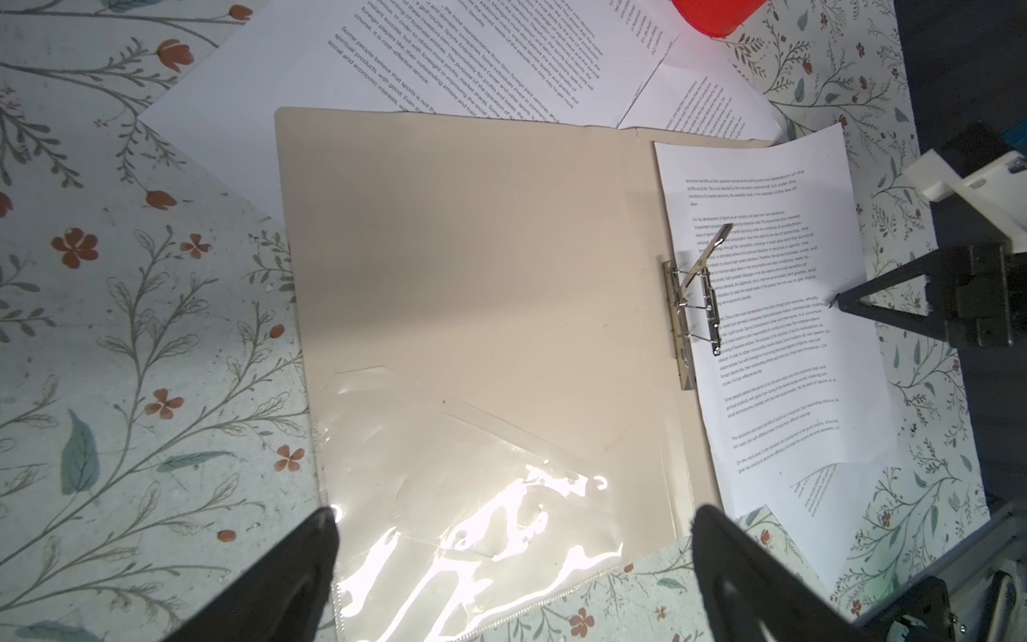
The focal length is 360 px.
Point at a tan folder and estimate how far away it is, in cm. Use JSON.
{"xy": [472, 266], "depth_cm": 23.8}
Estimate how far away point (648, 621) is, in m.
0.265
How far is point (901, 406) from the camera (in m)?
0.407
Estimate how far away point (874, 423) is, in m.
0.385
